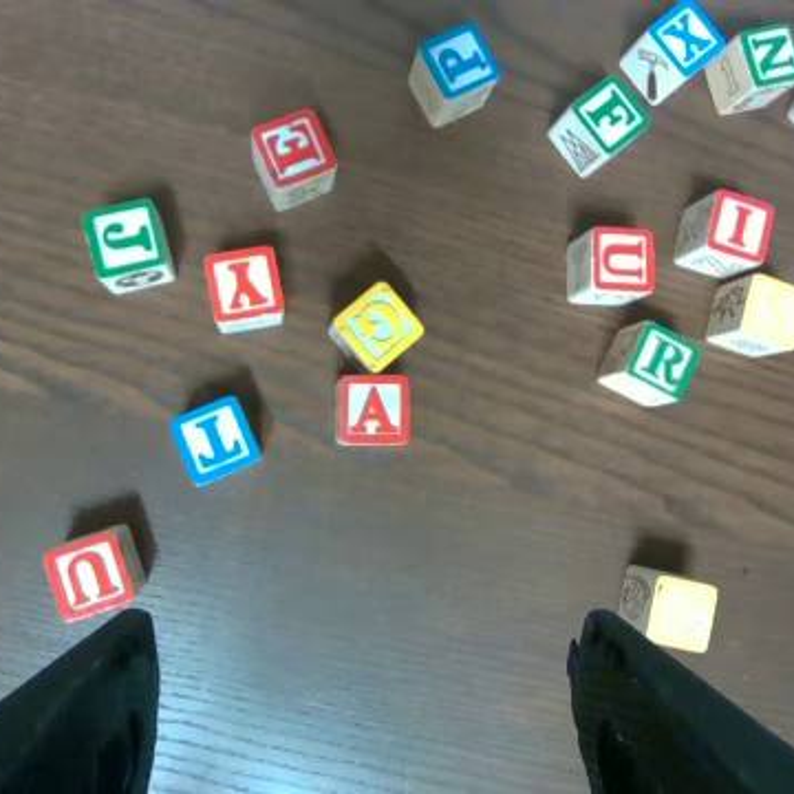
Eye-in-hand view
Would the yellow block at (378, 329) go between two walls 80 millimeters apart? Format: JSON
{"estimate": true}
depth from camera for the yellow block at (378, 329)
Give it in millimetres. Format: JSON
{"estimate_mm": 313}
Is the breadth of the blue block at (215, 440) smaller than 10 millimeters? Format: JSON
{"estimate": false}
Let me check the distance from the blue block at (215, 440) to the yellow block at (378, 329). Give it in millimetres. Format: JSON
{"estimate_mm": 84}
